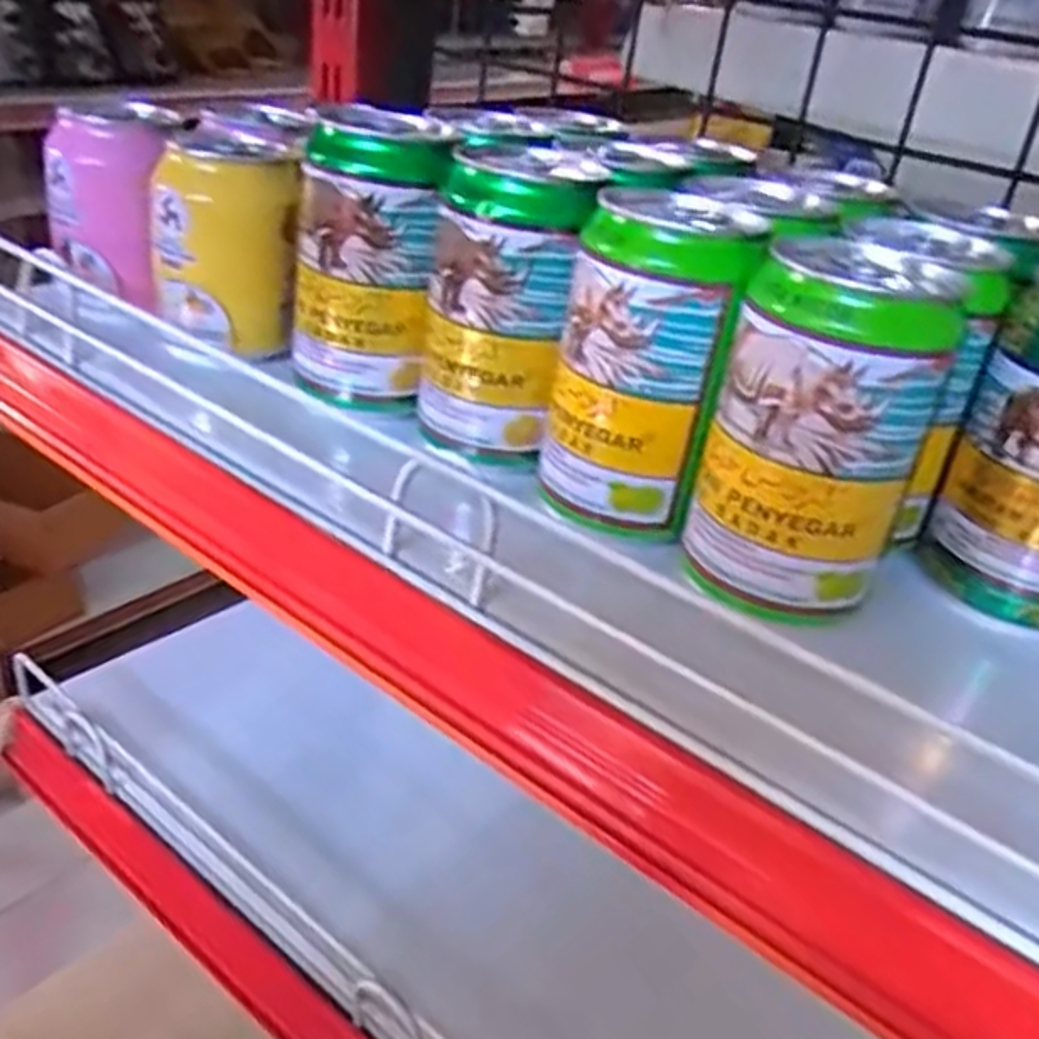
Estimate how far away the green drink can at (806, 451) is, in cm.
31.5
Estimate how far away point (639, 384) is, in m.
0.323
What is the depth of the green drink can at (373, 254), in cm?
40.8
